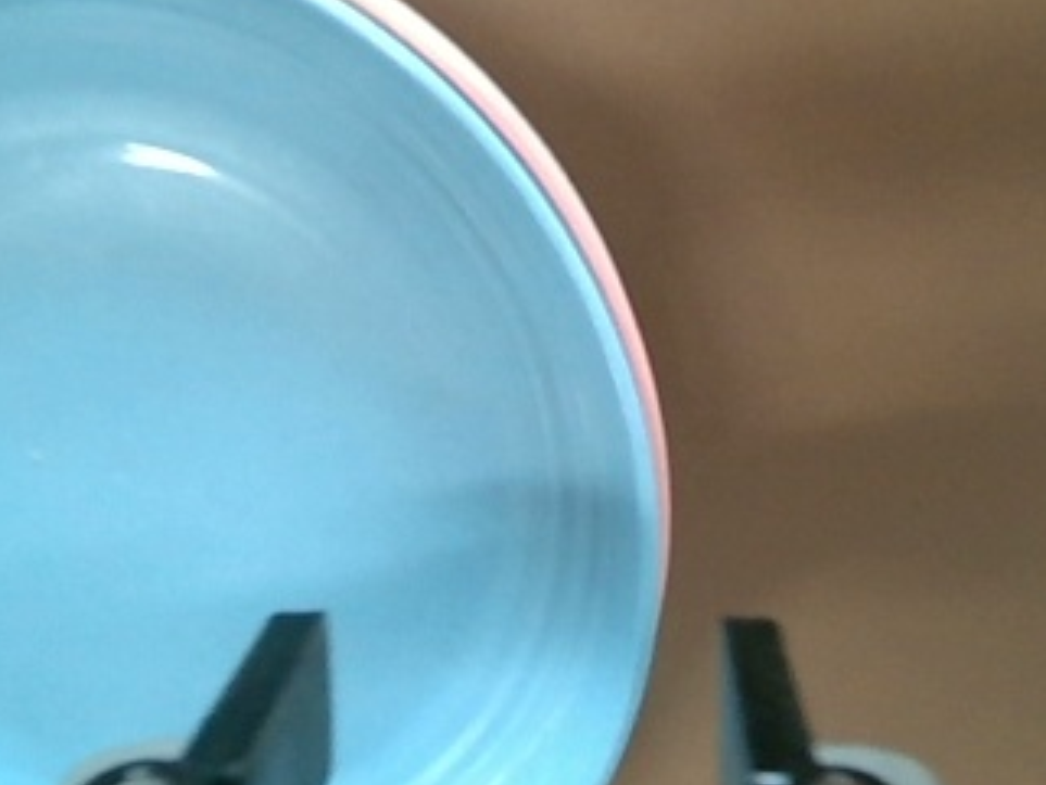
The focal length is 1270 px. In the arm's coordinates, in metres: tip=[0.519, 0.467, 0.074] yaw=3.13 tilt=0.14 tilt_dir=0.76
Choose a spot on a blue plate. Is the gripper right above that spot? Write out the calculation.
Blue plate: at (73, 291)
Where the gripper would land: (579, 509)
Offset right in the picture ≈ -0.094 m
Offset up in the picture ≈ 0.034 m
Picture right, in the arm's axes = (cos(yaw), sin(yaw)) = (cos(3.13), sin(3.13)) = (-1.000, 0.012)
Picture up, in the arm's axes = (-sin(yaw), cos(yaw)) = (-0.012, -1.000)
Move = offset right × picture right + offset up × picture up = -0.094 × (-1.000, 0.012) + 0.034 × (-0.012, -1.000) = (0.094, -0.035) m
New position = tip + move = (0.519, 0.467) + (0.094, -0.035) = (0.613, 0.432) m
Distance to move = √(0.094² + (-0.035)²) = 0.100 m
Lined up (within 0.02 m)? 0.100 ≥ 0.02, so no
